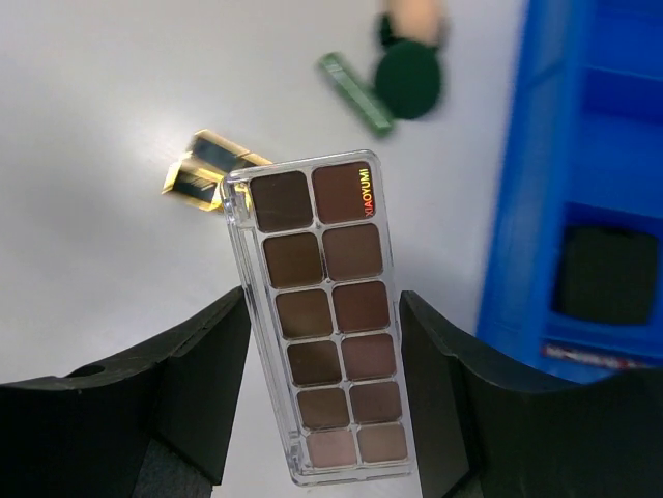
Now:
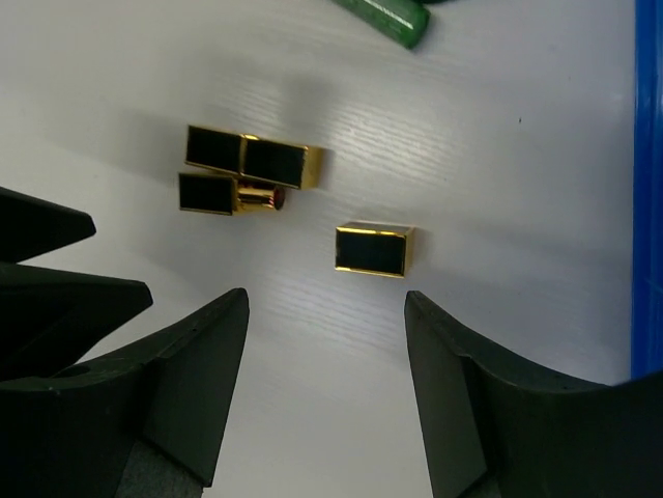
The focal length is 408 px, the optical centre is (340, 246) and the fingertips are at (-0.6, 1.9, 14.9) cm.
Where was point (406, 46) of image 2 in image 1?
[375, 136]
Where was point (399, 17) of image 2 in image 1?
[377, 121]
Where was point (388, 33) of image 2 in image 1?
[369, 124]
